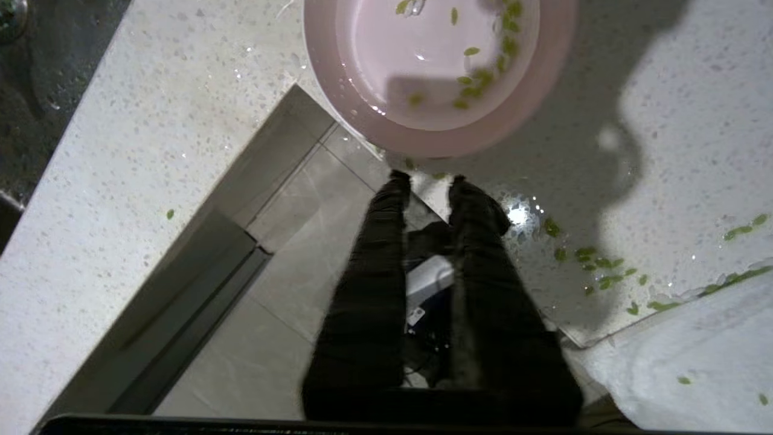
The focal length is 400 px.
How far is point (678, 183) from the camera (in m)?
0.236
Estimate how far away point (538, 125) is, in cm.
23.0
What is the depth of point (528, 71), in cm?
21.2
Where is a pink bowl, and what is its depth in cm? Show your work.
Position in the image: (438, 67)
Edge pixels: (317, 79), (556, 79)
Span in the image = 556 - 317 = 239 px
Real span ~ 12.8 cm
Distance = focal length * real span / span in the image = 400 * 12.8 / 239 = 21.4 cm
